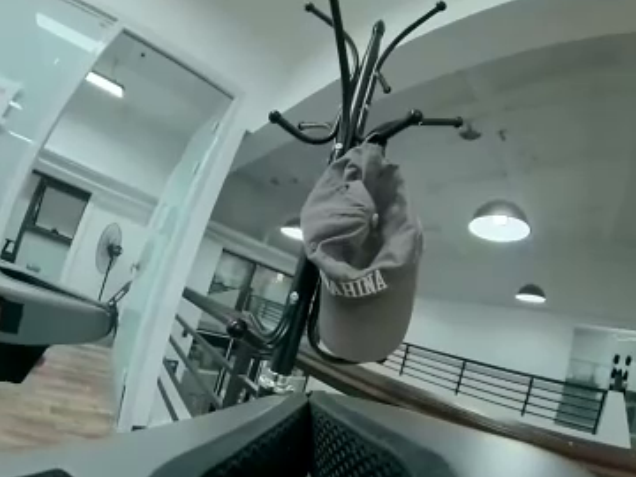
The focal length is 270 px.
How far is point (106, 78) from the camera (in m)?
2.262
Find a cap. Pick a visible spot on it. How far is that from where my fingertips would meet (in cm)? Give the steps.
Where the fingertips would meet: at (291, 386), depth ≈ 10.7 cm
Cap: at (361, 223), depth ≈ 27.3 cm
Forward = object depth - fingertip depth = 27.3 - 10.7 = 16.6 cm
Right of the fingertips ≈ 6.2 cm
Down from the fingertips ≈ -9.2 cm
Distance = √(forward² + right² + down²) = √(16.6² + 6.2² + (-9.2)²) = 20.0 cm
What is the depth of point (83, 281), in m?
3.487
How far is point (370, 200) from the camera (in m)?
0.284
